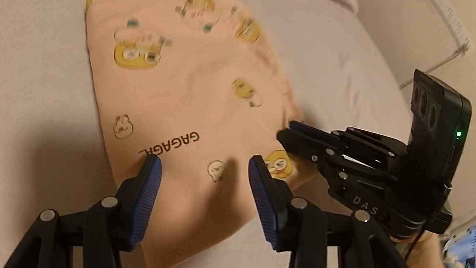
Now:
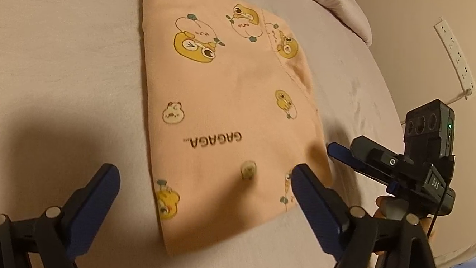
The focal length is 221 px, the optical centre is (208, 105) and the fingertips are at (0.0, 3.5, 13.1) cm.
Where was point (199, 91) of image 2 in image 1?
[143, 100]
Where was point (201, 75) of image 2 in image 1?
[146, 82]
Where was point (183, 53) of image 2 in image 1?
[124, 64]
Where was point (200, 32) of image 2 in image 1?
[142, 37]
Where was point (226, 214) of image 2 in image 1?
[200, 220]
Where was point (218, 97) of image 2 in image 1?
[164, 102]
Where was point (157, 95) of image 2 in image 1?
[105, 112]
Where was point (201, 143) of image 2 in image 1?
[156, 151]
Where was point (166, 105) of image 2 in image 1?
[115, 120]
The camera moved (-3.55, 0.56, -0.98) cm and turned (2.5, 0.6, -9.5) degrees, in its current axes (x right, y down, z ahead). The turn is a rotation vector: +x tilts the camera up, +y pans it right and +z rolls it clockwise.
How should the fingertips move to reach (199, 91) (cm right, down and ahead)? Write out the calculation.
In image 1: (143, 100)
Lens distortion: small
Corrected for the turn = (143, 100) rotated by (-2.5, -0.6, 9.5) degrees = (141, 99)
Shift in x = 141 - 199 = -58 px
Pixels from centre = 141 - 208 = -67 px
Depth = (focal length * move right - pixels from centre * move ahead) / shift = (221 * (-3.55) - (-67) * (-0.98)) / (-58) = (-784.55 - 65.66) / (-58) = -850.21 / (-58) = 14.7 cm
Right of the camera = (x - centre x) * depth / focal length = (199 - 208) * 14.7 / 221 = -0.6 cm
Down from the camera = (y - centre y) * depth / focal length = (91 - 105) * 14.7 / 221 = -0.9 cm
Offset = (right, down, depth) - fingertips = (-0.6, -0.9, 14.7) - (0.0, 3.5, 13.1) = (-0.6, -4.4, 1.6) cm
Would closing now pinch that exact spot? no
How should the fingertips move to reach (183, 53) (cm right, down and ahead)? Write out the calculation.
In image 1: (124, 64)
Lens distortion: too large to triangulate
Estimated depth: about 14.8 cm
Right of the camera = (x - centre x) * depth / focal length = (183 - 208) * 14.8 / 221 = -1.7 cm
Down from the camera = (y - centre y) * depth / focal length = (53 - 105) * 14.8 / 221 = -3.5 cm
Offset = (right, down, depth) - fingertips = (-1.7, -3.5, 14.8) - (0.0, 3.5, 13.1) = (-1.7, -7.0, 1.7) cm
Would closing now pinch that exact spot? no
